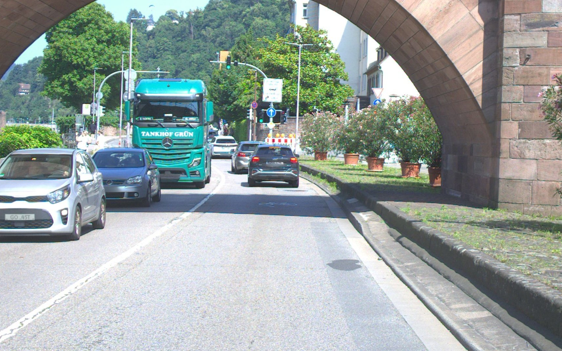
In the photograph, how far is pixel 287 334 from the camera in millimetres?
9293

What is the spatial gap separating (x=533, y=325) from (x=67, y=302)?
451cm

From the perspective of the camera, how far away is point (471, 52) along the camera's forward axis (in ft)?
67.5

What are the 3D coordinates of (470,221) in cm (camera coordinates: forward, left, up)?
(1777, -301, -72)

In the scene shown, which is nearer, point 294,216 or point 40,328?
point 40,328

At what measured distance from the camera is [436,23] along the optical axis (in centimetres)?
2062

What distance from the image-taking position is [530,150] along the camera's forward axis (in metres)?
19.8

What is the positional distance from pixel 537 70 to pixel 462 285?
8771 millimetres

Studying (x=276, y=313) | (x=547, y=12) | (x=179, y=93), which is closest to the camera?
(x=276, y=313)

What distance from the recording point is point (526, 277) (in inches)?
391

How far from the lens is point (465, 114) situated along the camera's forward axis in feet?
78.1

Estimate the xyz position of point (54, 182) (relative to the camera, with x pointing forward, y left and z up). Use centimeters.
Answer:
(1796, 363, -12)

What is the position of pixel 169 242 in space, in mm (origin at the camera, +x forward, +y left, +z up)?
(17431, 1728, -1035)

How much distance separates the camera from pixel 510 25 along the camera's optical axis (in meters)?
20.3

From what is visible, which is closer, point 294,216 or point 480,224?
point 480,224

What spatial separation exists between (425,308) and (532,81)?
9719 millimetres

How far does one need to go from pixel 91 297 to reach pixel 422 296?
3.41m

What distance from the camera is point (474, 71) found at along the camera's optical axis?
67.7 feet

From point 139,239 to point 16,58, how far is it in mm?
10636

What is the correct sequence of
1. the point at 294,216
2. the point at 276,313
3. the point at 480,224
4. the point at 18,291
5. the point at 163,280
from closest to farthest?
the point at 276,313 < the point at 18,291 < the point at 163,280 < the point at 480,224 < the point at 294,216

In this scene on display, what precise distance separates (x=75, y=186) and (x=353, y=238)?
4733mm

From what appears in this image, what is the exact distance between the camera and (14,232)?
17.5 meters

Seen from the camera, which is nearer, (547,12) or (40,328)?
(40,328)
